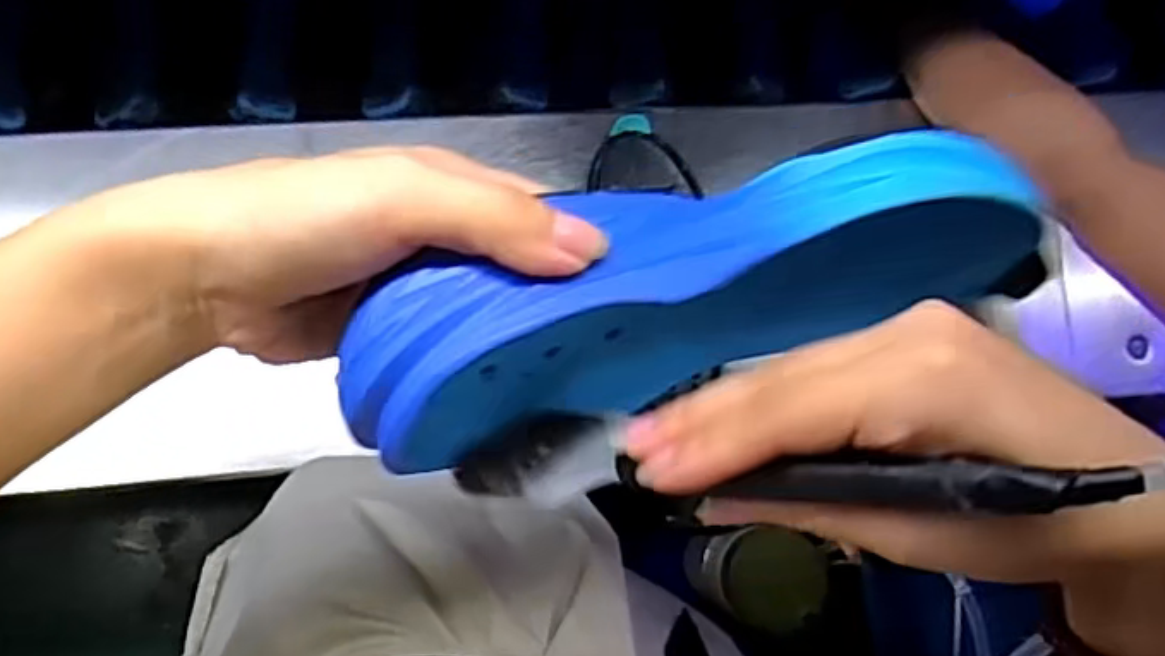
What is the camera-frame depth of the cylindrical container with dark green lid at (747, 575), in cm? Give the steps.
Edge pixels: (684, 570), (829, 570)
Real size parallel to the image plane ≈ 11.7 cm
Apparent size = 829 − 684 = 145 px
Focal length ≈ 960 px
Distance = focal length × real size / apparent size = 960 × 11.7 / 145 = 77.5 cm
